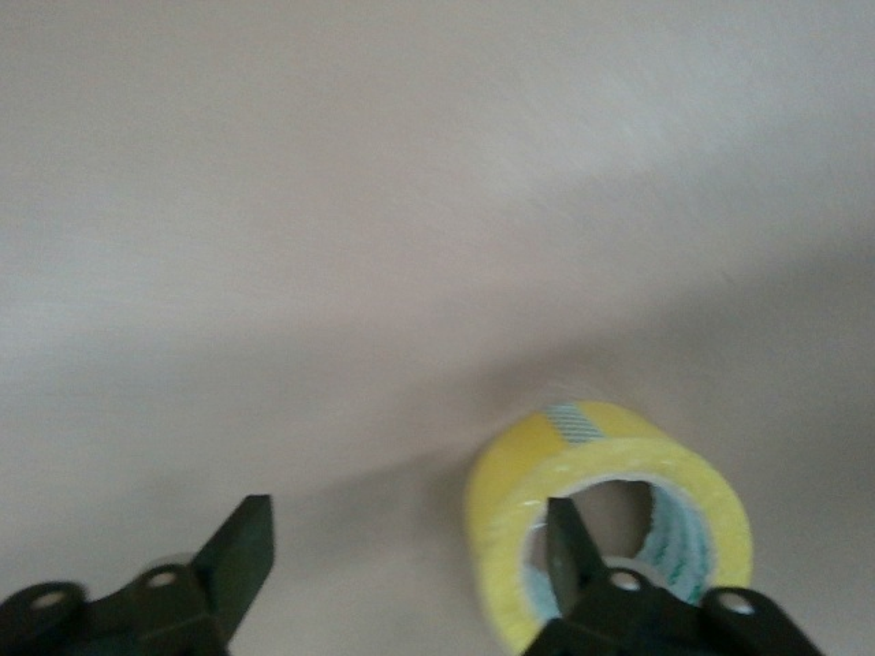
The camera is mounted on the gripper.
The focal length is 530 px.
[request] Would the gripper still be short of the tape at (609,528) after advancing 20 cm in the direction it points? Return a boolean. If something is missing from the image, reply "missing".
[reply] false
